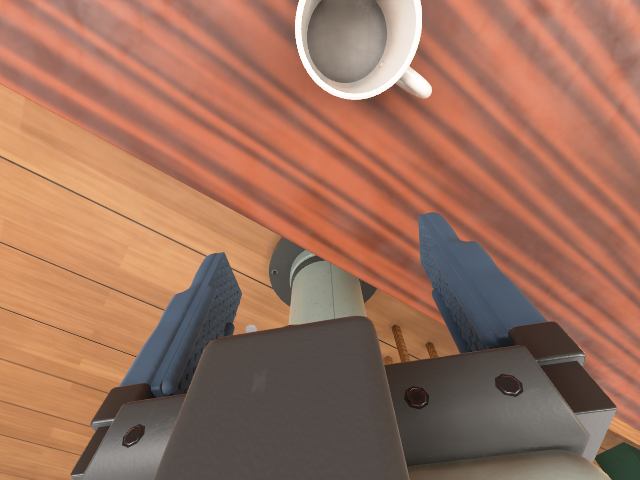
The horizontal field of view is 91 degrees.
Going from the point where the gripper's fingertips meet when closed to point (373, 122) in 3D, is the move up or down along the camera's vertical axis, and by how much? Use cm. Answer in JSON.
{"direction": "up", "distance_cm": 13.4}

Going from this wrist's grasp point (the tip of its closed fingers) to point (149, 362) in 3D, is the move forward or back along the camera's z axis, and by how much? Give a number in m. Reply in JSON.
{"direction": "back", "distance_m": 0.059}

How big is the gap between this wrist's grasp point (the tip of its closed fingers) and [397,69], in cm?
16.2

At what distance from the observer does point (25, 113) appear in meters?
1.036

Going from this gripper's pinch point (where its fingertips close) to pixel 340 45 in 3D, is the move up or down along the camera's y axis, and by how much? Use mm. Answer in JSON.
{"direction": "up", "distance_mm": 191}

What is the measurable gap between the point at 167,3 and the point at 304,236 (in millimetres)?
267

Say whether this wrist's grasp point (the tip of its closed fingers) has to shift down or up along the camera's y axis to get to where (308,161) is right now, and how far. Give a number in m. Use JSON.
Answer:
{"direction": "up", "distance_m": 0.097}

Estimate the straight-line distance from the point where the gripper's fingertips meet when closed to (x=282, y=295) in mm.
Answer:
1255

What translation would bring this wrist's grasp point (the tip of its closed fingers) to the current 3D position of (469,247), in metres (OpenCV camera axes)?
(0.053, -0.006, -0.042)

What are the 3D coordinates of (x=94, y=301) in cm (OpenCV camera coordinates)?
(-103.9, 28.3, 144.1)

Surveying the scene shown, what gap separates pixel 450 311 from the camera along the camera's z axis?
121 millimetres

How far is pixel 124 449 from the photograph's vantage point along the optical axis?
0.215ft

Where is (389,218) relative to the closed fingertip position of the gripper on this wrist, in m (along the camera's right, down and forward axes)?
(0.085, -0.035, 0.232)

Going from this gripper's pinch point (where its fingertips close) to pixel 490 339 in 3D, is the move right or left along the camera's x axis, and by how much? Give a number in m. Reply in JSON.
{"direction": "right", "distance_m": 0.044}

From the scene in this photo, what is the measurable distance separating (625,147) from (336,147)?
1.062ft

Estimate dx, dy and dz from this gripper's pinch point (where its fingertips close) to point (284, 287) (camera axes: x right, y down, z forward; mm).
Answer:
(-156, 198, 1199)

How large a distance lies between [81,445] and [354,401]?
286.5cm

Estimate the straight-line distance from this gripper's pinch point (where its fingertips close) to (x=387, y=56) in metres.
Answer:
0.216

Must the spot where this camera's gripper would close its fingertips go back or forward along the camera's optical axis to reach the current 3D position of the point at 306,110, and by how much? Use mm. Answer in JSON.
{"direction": "forward", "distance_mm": 168}

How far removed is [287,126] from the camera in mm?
334
